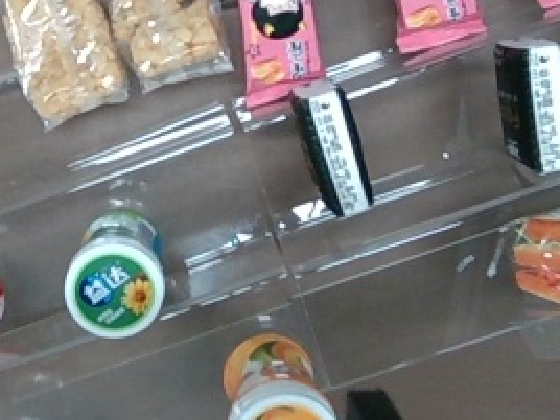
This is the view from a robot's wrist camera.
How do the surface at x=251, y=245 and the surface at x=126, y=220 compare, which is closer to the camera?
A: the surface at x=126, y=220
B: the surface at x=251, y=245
A
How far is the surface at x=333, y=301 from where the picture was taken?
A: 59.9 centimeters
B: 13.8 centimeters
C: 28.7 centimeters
A
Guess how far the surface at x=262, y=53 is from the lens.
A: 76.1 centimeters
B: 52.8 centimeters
B
